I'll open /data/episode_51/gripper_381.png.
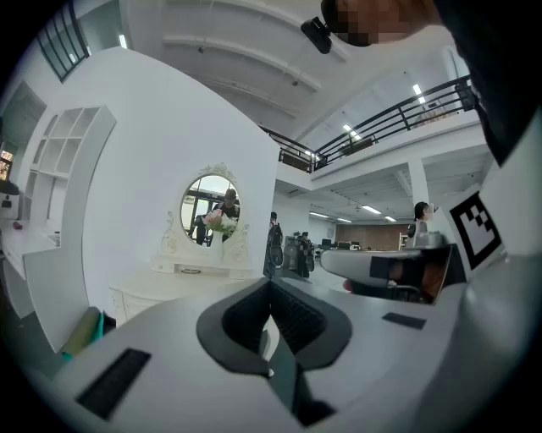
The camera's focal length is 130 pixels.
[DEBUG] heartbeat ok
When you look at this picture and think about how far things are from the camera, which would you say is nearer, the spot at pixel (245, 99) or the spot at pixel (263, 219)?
Between the spot at pixel (263, 219) and the spot at pixel (245, 99), the nearer to the camera turns out to be the spot at pixel (263, 219).

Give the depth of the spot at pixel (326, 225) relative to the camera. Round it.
In this image, the depth of the spot at pixel (326, 225) is roughly 4.6 meters.

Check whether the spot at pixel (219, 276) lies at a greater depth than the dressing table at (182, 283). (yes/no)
Yes.

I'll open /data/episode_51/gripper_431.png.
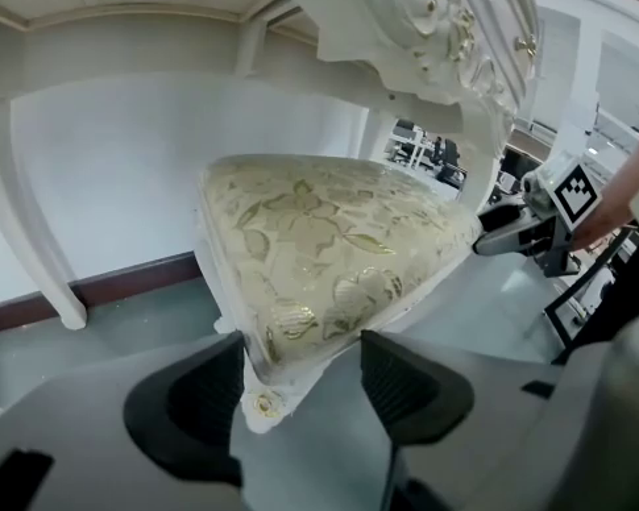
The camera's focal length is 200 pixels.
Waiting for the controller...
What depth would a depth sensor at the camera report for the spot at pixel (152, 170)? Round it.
The z-distance from the camera to the spot at pixel (152, 170) is 0.3 meters.

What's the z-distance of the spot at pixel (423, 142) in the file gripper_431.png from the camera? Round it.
The spot at pixel (423, 142) in the file gripper_431.png appears at a camera distance of 4.3 meters.

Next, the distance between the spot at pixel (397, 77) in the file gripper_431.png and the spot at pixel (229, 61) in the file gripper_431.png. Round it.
The vector from the spot at pixel (397, 77) in the file gripper_431.png to the spot at pixel (229, 61) in the file gripper_431.png has a length of 0.4 meters.

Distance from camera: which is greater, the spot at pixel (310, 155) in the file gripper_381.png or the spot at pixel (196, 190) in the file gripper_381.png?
From the camera's viewpoint, the farther of the spot at pixel (310, 155) in the file gripper_381.png and the spot at pixel (196, 190) in the file gripper_381.png is the spot at pixel (310, 155) in the file gripper_381.png.

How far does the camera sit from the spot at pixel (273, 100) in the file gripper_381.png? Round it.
The spot at pixel (273, 100) in the file gripper_381.png appears at a camera distance of 2.8 meters.

